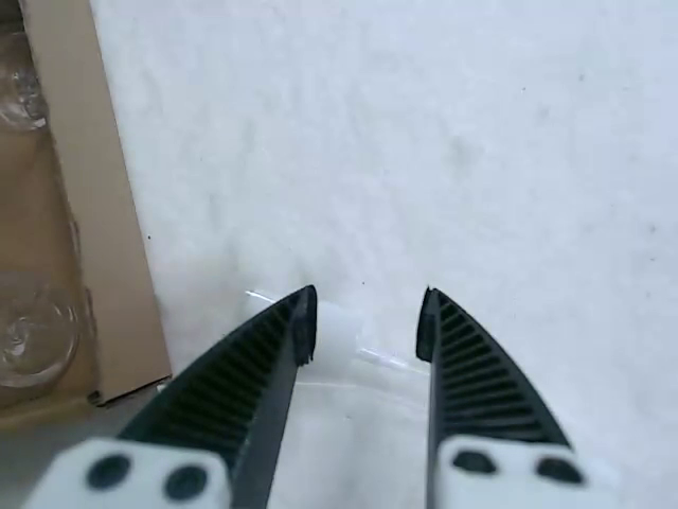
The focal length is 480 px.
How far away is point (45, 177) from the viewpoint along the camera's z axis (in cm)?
18.4

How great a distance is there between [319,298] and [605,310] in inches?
4.19

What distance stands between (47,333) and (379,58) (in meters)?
0.165

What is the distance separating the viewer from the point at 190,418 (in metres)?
0.089

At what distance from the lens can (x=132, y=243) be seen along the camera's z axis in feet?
0.577

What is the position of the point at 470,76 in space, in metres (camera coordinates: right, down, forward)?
(0.050, -0.072, 0.193)

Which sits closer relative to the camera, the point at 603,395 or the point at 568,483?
the point at 568,483

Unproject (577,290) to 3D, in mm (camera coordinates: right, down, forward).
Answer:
(86, 13, 179)

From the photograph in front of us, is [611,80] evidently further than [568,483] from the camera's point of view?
Yes

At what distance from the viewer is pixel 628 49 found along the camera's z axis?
0.193m

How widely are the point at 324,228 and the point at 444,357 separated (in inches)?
3.47

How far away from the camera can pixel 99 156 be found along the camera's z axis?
0.169 metres

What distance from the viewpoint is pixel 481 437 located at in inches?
3.31

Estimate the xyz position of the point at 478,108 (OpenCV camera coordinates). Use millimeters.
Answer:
(52, -58, 191)

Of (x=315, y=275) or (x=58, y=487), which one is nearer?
(x=58, y=487)

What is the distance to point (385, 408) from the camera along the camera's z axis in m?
0.175

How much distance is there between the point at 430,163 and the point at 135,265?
0.117 metres

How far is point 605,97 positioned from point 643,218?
0.051 m

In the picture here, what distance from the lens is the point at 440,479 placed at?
7.5cm

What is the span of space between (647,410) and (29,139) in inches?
9.99

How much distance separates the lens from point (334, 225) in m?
0.185
